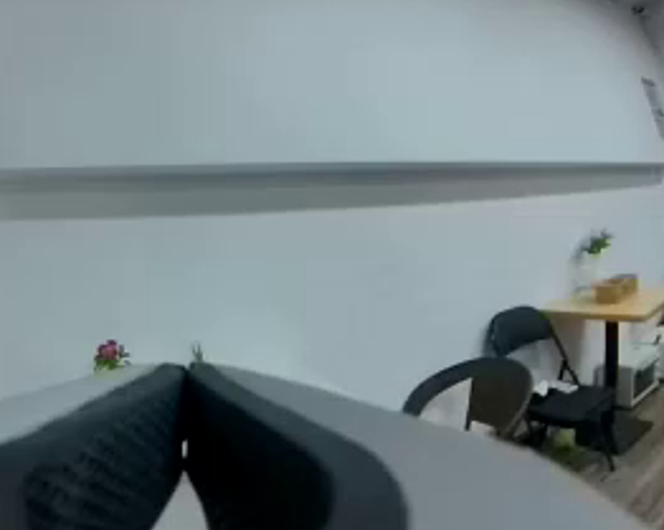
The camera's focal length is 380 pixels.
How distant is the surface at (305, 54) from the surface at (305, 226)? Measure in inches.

Approximately 27.5 in.

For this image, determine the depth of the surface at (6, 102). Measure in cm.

The surface at (6, 102) sits about 85.8 cm away.

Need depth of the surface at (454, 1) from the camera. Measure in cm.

The camera is 189.6 cm from the surface at (454, 1).

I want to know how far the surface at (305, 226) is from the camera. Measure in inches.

It's roughly 61.0 in from the lens.

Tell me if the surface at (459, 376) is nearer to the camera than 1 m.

nope

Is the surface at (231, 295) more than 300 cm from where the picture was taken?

nope

